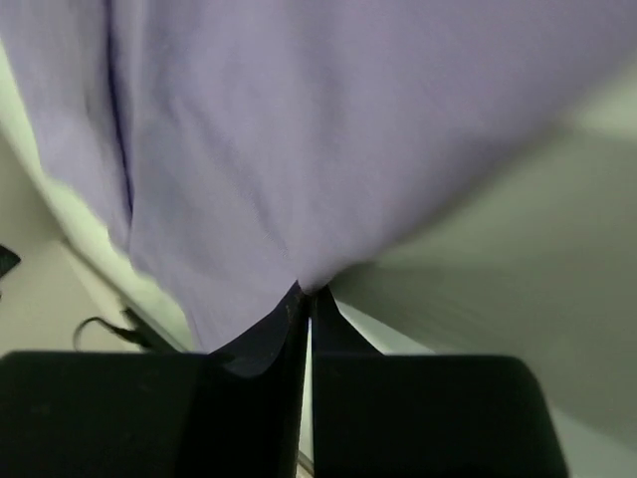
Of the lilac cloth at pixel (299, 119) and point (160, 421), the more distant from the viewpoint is the lilac cloth at pixel (299, 119).
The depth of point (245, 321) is 21.0 cm.
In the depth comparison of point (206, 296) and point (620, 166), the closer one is point (620, 166).
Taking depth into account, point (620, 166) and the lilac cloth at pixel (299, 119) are 7.4 cm apart.
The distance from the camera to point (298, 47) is 9.5 cm.
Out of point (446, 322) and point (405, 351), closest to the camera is point (446, 322).
